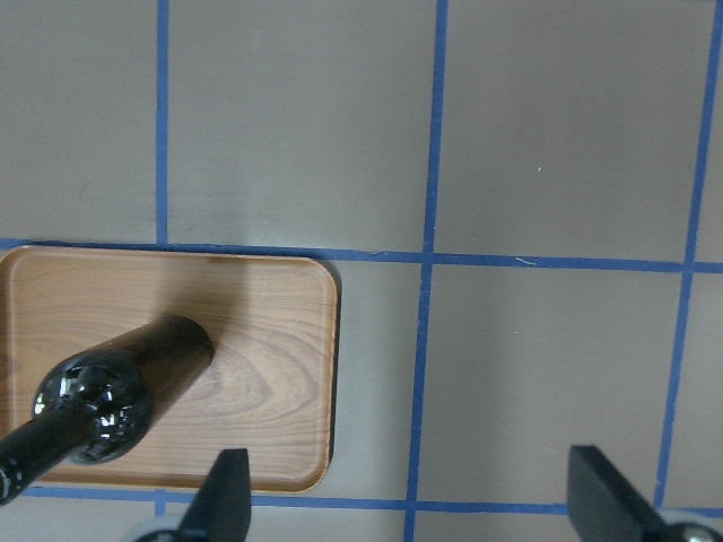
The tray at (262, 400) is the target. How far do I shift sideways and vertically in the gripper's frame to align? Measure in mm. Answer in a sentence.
In the tool frame, pointing the fingers straight at the tray at (262, 400) calls for a shift of 112 mm to the left and 101 mm down.
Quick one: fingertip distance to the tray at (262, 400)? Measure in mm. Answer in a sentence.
Measured at the fingertips, my distance to the tray is 361 mm.
